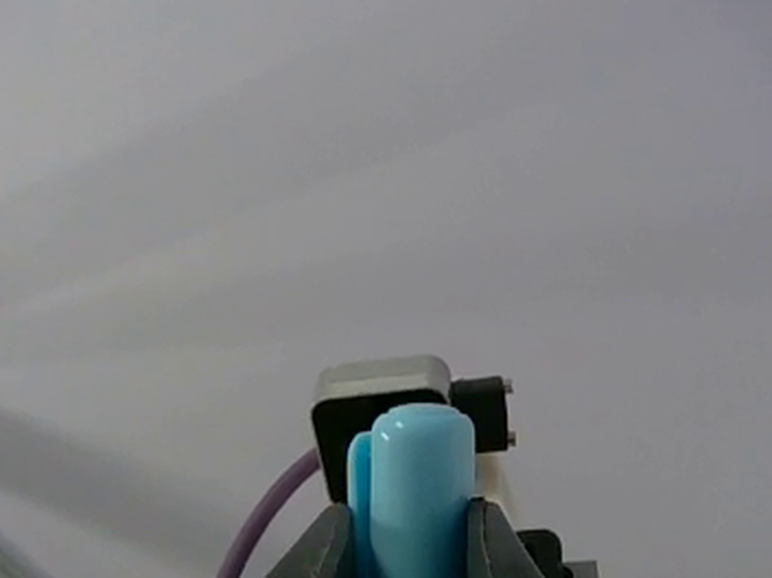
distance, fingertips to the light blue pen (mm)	18
